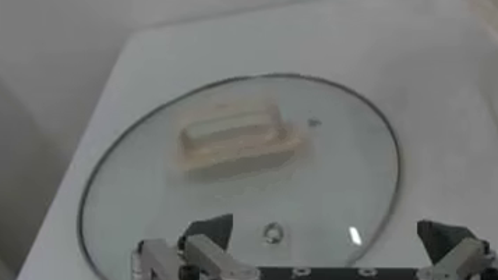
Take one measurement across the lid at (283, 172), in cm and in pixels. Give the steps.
Real span ≈ 28.0 cm
Opposite edges: (78, 205), (398, 154)
Span in pixels = √((398 − 78)² + (205 − 154)²) = 324 px
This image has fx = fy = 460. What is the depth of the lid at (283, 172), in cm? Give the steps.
Depth = focal length × real span / span in pixels = 460 × 28.0 / 324 = 39.8 cm
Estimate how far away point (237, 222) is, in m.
0.36
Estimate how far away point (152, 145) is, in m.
0.44
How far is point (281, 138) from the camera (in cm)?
37.9
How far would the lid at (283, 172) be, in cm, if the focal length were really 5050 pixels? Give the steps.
Depth = focal length × real span / span in pixels = 5050 × 28.0 / 324 = 436.4 cm
